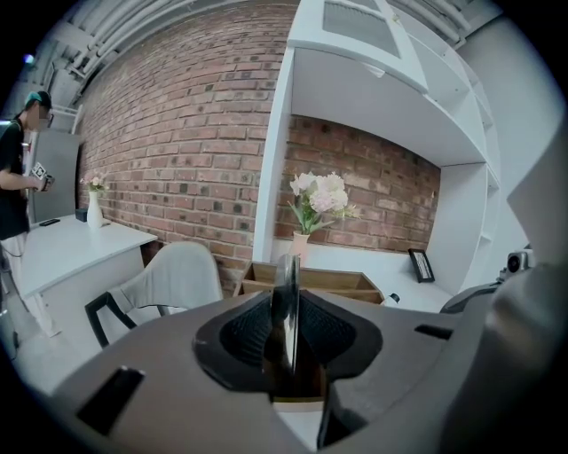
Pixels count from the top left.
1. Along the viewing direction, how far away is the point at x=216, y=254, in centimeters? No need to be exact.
Looks like 54 centimeters.
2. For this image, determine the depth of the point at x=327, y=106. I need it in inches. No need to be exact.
It's about 12 inches away.
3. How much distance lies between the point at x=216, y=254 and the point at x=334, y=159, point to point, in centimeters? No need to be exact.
It comes to 61 centimeters.
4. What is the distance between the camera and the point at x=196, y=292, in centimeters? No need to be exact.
41 centimeters.
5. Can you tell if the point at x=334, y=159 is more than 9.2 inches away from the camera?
Yes.
